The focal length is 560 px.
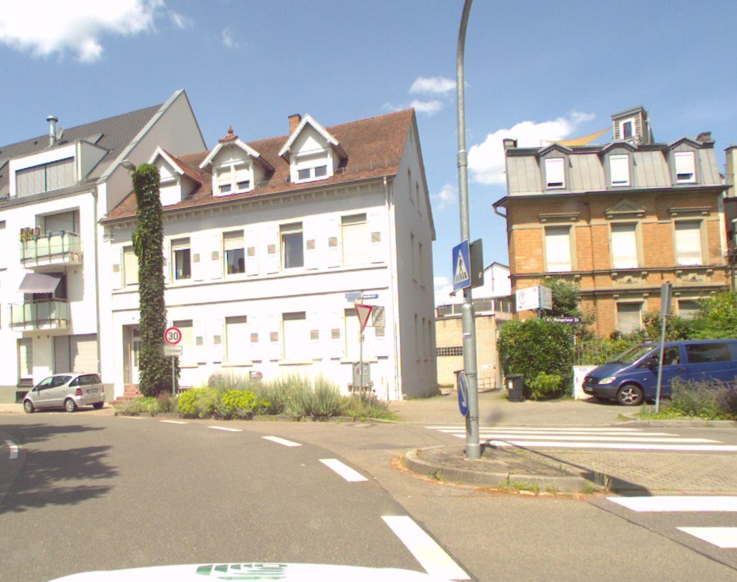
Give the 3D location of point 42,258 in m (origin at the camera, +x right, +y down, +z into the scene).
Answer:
(-15.53, -1.73, 24.56)

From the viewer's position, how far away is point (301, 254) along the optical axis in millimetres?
25537

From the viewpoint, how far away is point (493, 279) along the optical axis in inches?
3097

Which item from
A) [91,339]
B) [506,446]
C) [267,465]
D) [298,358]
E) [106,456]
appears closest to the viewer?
[267,465]

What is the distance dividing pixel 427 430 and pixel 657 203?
1882 centimetres

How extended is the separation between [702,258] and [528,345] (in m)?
10.2

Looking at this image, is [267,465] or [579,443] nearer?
[267,465]

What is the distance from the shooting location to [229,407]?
15353 millimetres

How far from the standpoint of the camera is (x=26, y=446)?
9480mm

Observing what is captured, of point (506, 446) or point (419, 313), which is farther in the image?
point (419, 313)

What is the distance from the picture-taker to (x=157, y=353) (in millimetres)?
18191

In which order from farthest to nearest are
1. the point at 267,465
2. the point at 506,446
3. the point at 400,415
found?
the point at 400,415, the point at 506,446, the point at 267,465

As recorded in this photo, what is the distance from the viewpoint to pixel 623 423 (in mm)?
13538

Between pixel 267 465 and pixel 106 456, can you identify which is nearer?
pixel 267 465

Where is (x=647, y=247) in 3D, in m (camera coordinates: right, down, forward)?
(10.68, -1.56, 26.32)

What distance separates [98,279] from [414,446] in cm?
2038

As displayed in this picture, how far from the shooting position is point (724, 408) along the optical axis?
13.7 meters

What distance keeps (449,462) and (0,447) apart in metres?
8.20

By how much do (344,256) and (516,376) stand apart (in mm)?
7541

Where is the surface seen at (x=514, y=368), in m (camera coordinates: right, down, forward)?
(4.80, 2.72, 21.23)

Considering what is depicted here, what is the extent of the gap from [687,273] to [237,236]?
1820 centimetres

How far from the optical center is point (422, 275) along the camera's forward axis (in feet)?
97.0

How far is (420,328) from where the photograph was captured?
27260 mm
